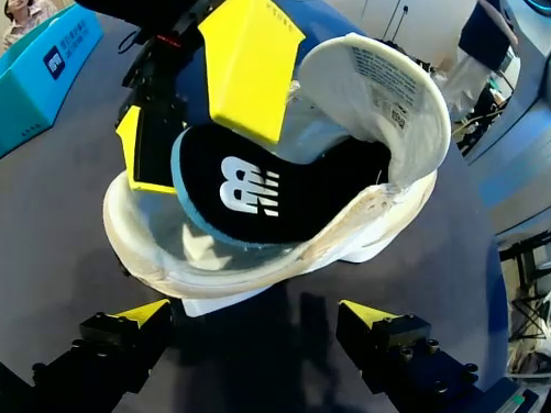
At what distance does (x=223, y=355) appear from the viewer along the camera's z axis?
0.507ft

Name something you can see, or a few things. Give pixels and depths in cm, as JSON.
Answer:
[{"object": "shoe", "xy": [389, 196], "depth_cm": 10.4}]

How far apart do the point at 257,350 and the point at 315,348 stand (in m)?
0.048

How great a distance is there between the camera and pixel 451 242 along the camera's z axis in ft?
0.728

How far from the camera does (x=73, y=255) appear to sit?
0.537ft

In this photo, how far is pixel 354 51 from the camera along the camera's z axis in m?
0.072

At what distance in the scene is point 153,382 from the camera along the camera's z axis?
5.25 inches

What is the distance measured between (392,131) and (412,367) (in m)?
0.110

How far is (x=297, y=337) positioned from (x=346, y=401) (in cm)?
8.5

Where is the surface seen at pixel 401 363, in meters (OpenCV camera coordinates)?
(0.040, 0.047, 0.052)

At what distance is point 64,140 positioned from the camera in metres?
0.215

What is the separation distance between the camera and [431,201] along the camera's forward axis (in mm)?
239

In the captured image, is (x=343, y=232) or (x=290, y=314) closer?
(x=343, y=232)

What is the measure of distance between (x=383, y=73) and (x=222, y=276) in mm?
111

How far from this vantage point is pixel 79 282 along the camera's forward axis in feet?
0.508

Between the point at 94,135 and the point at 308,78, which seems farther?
the point at 94,135

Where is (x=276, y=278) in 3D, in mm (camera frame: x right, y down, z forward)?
(1, 34, 106)

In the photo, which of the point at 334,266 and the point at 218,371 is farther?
the point at 334,266
